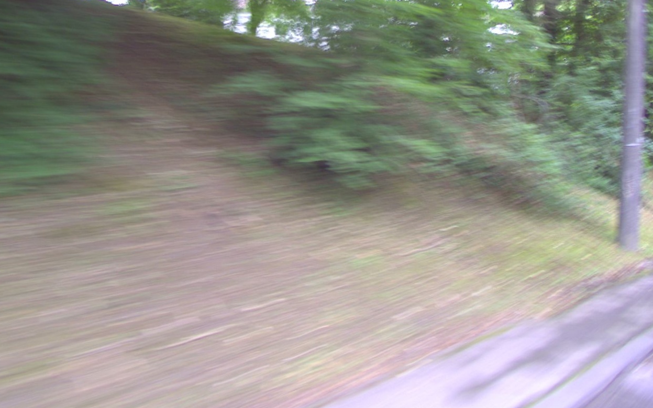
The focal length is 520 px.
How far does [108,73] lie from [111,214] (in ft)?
9.58

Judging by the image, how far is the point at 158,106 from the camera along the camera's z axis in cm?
642

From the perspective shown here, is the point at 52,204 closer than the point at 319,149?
Yes

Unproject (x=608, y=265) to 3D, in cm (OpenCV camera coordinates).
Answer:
(402, 83, 803)

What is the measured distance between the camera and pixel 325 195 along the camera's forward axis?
638cm

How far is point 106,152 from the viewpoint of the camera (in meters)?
5.01

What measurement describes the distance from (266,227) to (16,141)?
2445 mm

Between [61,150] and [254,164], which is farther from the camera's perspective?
[254,164]

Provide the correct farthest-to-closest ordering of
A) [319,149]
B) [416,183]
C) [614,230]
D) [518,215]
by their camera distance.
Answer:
[614,230] → [518,215] → [416,183] → [319,149]

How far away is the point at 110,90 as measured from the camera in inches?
242

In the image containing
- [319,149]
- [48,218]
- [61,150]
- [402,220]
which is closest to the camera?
[48,218]

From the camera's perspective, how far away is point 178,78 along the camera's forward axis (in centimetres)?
743

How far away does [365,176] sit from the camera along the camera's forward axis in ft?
24.2

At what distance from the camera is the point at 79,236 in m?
4.04

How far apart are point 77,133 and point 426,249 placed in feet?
13.6

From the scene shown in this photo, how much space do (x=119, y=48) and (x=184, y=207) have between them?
11.9ft

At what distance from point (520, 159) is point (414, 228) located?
3.58 m

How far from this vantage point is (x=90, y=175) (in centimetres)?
464

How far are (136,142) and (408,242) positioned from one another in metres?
3.43

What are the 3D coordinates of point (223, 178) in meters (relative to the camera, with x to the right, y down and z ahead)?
(-1.16, -0.27, 5.73)

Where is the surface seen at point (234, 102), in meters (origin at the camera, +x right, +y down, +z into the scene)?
(-1.36, -1.44, 7.50)

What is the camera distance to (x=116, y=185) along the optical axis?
4.69 meters

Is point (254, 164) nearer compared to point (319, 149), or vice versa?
point (319, 149)
